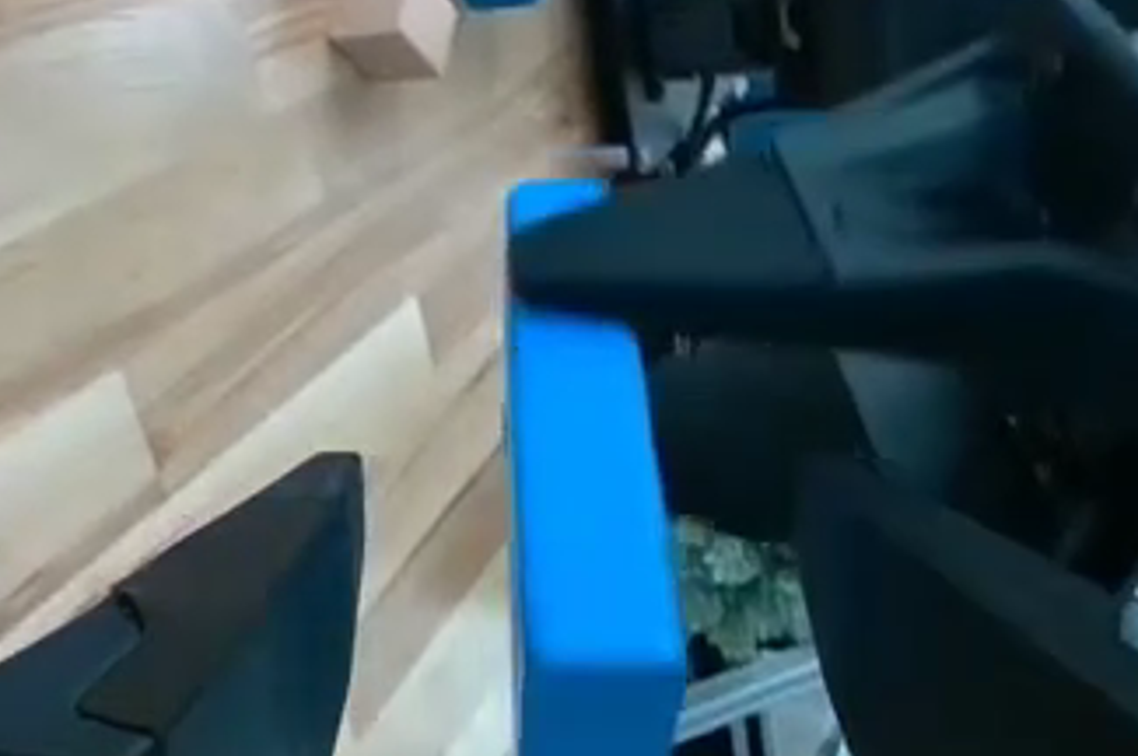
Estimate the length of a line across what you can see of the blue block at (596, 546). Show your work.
Physical size ≈ 1.5 cm
Edges: (511, 549), (669, 544)
Size in the image = sqrt((669 - 511)^2 + (549 - 544)^2) = 158 px
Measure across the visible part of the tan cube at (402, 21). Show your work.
Physical size ≈ 4.1 cm
Edges: (337, 21), (456, 21)
Size in the image = 456 - 337 = 119 px
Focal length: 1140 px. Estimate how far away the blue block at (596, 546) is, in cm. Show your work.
Distance = focal length * physical size / size in the image = 1140 * 1.5 / 158 = 10.8 cm
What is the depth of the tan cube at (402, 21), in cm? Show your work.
Distance = focal length * physical size / size in the image = 1140 * 4.1 / 119 = 39.3 cm
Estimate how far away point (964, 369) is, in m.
0.140
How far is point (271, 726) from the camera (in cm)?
7.2
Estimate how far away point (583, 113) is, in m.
0.556
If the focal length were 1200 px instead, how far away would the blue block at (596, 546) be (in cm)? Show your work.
Distance = focal length * physical size / size in the image = 1200 * 1.5 / 158 = 11.4 cm
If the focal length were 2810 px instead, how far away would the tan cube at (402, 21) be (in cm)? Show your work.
Distance = focal length * physical size / size in the image = 2810 * 4.1 / 119 = 96.8 cm
